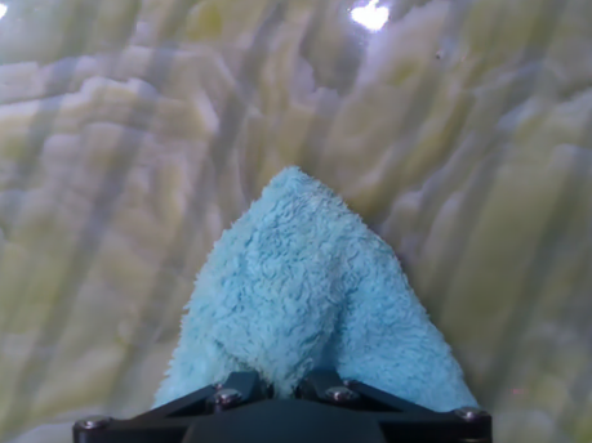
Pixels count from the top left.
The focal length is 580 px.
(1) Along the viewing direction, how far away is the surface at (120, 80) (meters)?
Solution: 0.266 meters
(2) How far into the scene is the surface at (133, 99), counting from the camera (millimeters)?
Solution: 266 millimeters
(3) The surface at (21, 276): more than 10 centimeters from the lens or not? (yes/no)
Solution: yes
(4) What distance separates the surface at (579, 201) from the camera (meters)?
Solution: 0.271 meters
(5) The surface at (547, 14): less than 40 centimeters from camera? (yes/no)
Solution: yes
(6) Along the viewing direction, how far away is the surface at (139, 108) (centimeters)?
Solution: 26.6 centimeters
